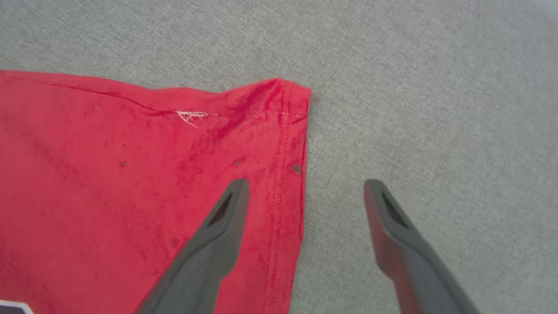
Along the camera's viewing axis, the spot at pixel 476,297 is 0.187 metres out.
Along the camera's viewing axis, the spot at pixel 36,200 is 0.187 metres out.
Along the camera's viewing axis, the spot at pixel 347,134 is 0.201 metres out.
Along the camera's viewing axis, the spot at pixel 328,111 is 0.203 metres out.
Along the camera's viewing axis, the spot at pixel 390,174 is 0.198 metres out.
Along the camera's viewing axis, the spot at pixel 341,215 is 0.191 metres out.
